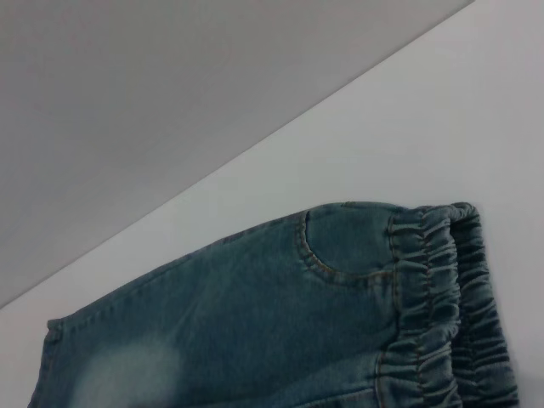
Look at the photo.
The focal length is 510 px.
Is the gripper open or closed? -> Can't tell, no gripper is visible
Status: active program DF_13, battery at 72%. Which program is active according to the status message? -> The active program is DF_13.
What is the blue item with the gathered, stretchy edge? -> It is a pair of denim pants or shorts with an elastic waist.
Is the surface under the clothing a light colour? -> Yes, the surface under the clothing is whitish.
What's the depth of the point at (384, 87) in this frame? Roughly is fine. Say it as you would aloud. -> Seventeen inches.
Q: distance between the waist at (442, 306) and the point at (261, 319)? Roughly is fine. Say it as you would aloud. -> Six inches.
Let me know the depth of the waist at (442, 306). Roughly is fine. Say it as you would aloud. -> Twelve inches.
